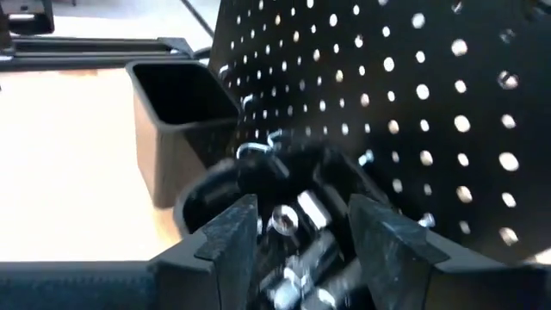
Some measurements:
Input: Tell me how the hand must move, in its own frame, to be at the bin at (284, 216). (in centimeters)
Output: 0.6 left, 4.2 down and 5.6 forward
